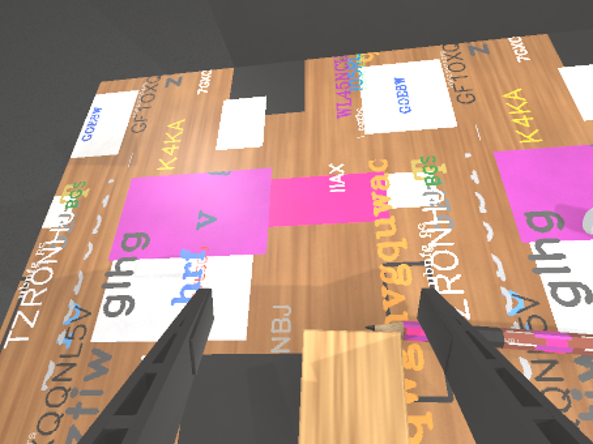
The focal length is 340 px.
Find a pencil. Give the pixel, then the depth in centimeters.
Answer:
[575, 344], 14.0 centimeters

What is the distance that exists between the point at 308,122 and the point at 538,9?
1.826ft

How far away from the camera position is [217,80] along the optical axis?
249 mm

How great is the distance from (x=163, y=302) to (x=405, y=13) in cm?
56.7

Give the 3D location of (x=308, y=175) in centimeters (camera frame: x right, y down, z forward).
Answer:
(0.8, -2.8, 20.3)

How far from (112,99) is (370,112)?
7.62 inches

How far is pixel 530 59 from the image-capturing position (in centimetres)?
21.0

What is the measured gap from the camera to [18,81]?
136.0 cm

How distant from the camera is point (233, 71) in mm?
250

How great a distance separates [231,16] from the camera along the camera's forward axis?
0.539 metres

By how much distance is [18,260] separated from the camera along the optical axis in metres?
1.010

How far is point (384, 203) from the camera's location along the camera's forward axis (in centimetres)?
18.7

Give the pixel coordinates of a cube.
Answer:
(353, 392)

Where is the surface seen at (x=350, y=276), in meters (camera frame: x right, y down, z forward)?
(0.028, 0.027, 0.175)

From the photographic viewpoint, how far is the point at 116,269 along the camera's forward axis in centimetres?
19.9
